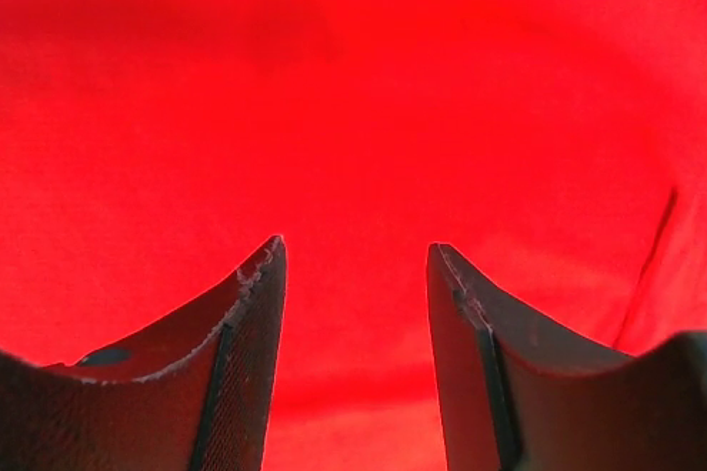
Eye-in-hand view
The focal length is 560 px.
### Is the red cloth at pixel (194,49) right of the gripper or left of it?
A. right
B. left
B

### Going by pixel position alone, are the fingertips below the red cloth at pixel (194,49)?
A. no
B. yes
B

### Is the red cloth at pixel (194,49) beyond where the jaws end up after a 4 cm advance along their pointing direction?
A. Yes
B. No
A

